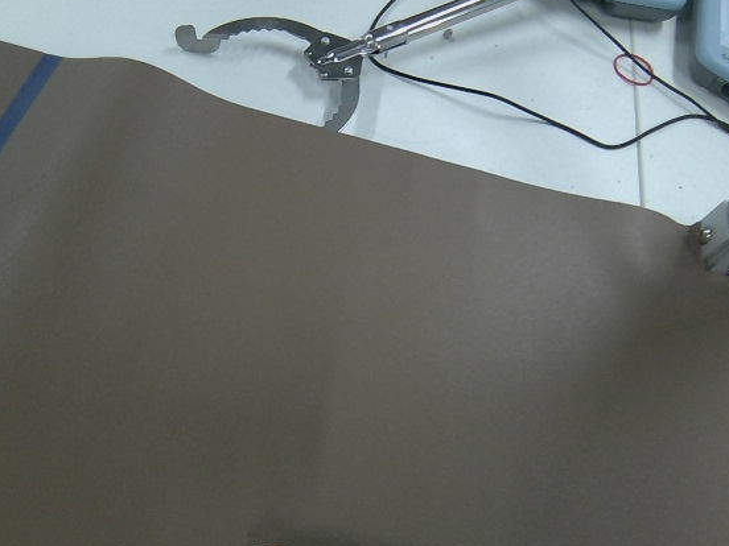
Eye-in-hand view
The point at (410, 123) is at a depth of 20.3 in.
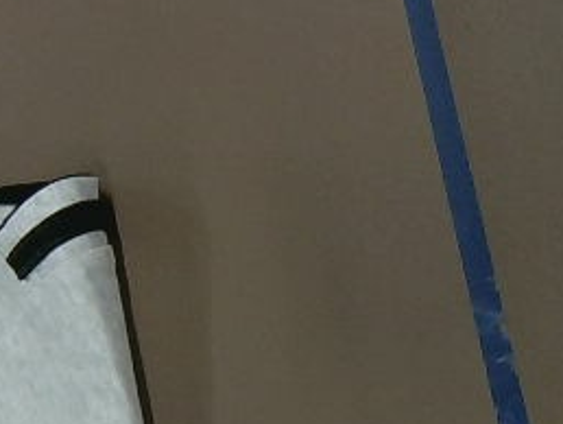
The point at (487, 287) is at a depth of 12.5 in.
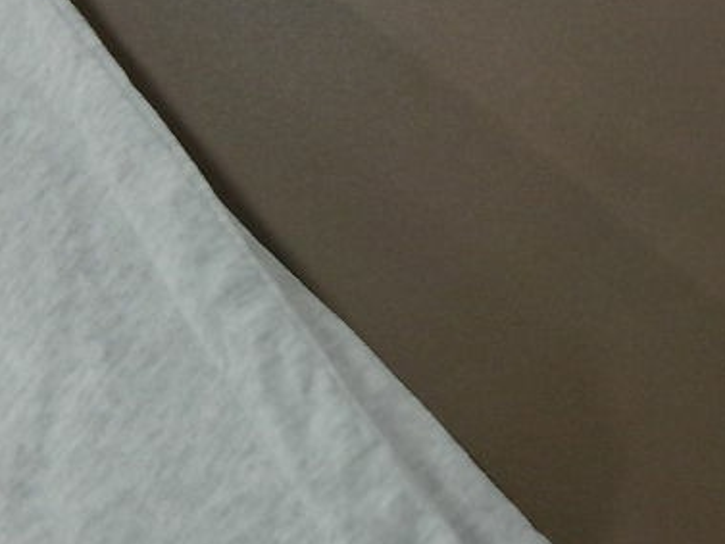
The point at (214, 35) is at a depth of 9.9 in.
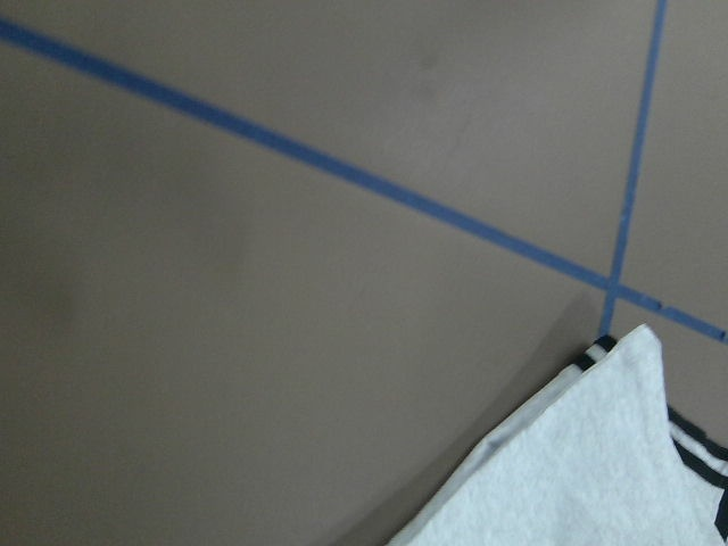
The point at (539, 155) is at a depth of 13.0 in.
